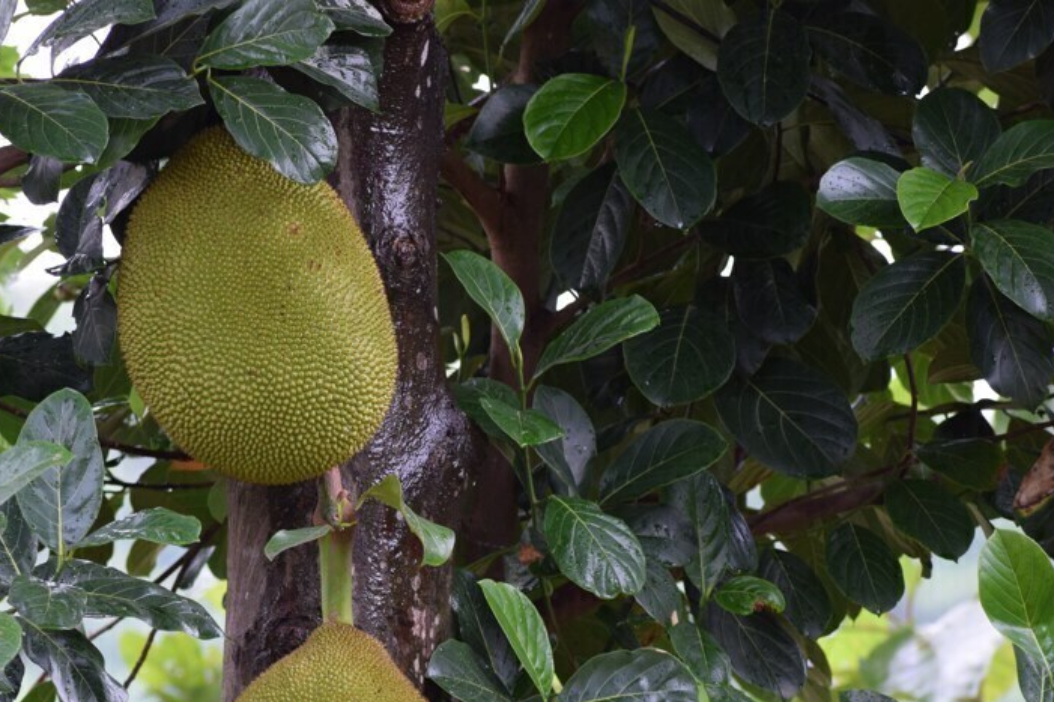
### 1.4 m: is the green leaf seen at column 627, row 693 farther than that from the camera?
Yes

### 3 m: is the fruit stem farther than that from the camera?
No

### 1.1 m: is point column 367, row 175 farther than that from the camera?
Yes

